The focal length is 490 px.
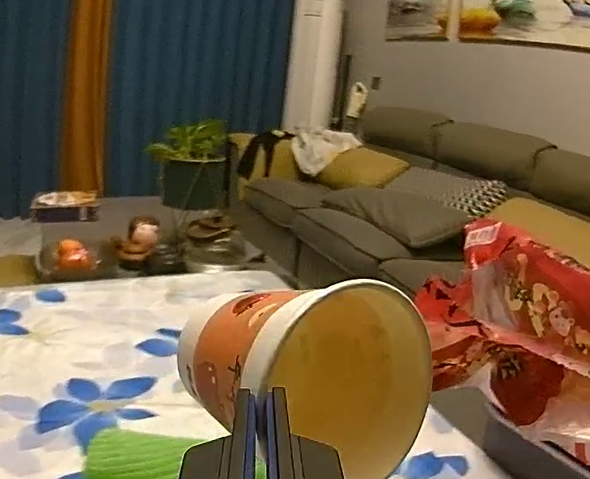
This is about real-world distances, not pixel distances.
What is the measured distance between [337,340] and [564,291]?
0.310 ft

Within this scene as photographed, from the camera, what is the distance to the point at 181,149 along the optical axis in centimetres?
140.3

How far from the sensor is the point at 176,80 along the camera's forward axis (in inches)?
121.48

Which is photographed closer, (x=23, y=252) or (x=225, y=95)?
(x=23, y=252)

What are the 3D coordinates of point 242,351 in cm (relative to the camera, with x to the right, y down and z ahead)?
(-1.4, 3.0, 12.8)

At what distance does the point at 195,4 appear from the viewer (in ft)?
9.743

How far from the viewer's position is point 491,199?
6.255 ft

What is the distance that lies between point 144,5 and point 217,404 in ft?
10.684

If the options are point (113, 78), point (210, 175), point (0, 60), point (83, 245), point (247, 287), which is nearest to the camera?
point (247, 287)

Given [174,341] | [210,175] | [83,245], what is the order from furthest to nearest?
[210,175]
[83,245]
[174,341]

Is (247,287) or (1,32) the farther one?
(1,32)

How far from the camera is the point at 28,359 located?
15.43 inches

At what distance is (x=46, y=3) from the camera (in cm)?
248.6

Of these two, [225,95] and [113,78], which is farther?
[225,95]

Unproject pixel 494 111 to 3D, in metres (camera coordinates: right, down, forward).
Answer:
(1.043, -0.681, 2.326)

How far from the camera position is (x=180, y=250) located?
3.512ft

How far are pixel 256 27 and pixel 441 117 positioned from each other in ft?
4.972

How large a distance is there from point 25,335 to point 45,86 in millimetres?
2786

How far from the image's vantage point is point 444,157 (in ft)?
7.868

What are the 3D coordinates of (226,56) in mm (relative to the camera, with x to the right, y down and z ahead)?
(-457, -1290, 3200)

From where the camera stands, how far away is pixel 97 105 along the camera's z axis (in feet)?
9.403

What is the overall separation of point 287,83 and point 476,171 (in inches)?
69.50

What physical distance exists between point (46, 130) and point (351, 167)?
189.6cm
